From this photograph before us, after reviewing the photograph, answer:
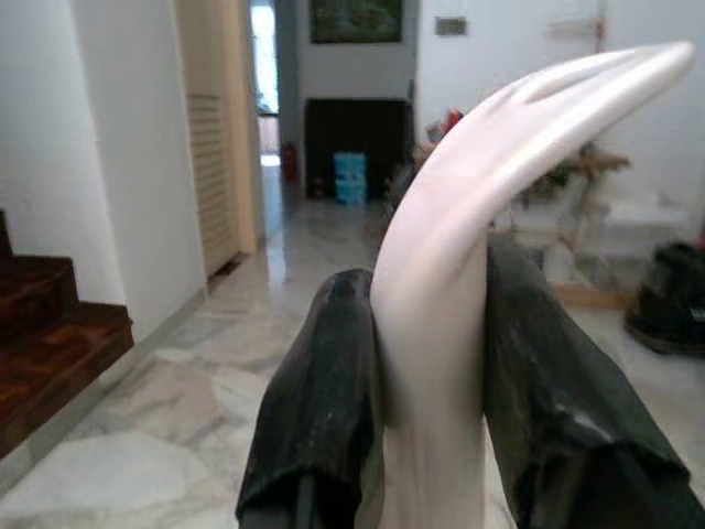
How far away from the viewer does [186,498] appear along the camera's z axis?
1001mm

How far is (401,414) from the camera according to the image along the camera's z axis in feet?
0.255

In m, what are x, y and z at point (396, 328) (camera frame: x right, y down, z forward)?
(0.007, 0.011, 0.070)

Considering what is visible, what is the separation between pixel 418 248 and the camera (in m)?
0.067

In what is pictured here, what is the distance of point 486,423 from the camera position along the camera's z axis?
79 mm

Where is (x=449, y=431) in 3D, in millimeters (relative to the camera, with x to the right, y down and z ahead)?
(17, 31, 80)

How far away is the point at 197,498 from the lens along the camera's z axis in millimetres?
1002

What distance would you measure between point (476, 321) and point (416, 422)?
2.2 centimetres

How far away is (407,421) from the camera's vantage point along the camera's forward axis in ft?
0.257

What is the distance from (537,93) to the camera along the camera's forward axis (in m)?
0.068

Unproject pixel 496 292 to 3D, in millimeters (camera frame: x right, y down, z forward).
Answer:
(23, 5, 71)

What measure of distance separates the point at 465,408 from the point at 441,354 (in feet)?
0.049

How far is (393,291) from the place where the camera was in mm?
69

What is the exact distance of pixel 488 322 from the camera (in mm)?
71
